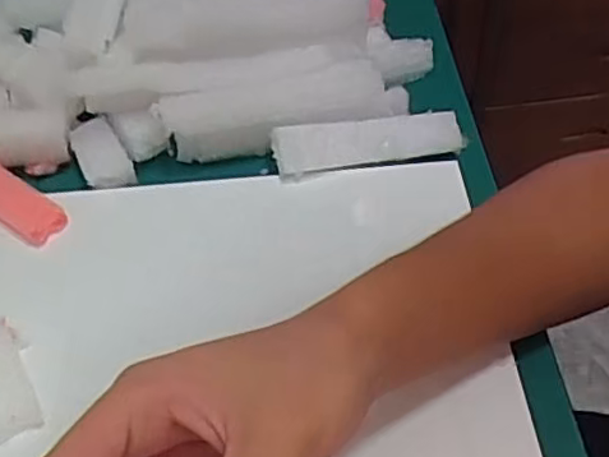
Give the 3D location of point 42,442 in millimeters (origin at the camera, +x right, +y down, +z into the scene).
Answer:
(-125, 102, 355)

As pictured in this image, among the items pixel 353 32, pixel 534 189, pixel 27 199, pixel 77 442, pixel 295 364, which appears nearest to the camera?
pixel 77 442

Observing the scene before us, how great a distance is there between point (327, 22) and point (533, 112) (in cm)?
80.1

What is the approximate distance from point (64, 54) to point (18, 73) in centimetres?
3.0

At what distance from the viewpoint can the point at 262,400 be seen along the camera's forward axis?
239 mm

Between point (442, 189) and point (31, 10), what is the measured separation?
311 millimetres

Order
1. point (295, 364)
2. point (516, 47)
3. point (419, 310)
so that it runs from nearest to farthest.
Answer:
point (295, 364) < point (419, 310) < point (516, 47)

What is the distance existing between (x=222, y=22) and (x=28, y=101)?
0.128 meters

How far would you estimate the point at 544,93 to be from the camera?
116.2 centimetres

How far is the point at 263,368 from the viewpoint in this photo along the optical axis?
0.823ft

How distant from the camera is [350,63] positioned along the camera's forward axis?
466mm

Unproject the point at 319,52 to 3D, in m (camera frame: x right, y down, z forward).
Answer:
(0.010, -0.109, 0.462)

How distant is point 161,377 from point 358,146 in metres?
0.249

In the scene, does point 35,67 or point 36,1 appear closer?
point 35,67

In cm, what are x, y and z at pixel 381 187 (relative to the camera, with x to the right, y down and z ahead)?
(4.8, -2.6, 46.0)

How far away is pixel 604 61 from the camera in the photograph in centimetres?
112.3

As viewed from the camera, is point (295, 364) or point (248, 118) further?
point (248, 118)

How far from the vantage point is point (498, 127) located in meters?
1.205

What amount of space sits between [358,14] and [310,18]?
36 millimetres

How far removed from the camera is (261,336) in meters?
0.272

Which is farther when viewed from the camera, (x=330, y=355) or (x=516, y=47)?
(x=516, y=47)

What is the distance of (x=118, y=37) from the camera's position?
1.521ft

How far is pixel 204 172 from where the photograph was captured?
1.503ft
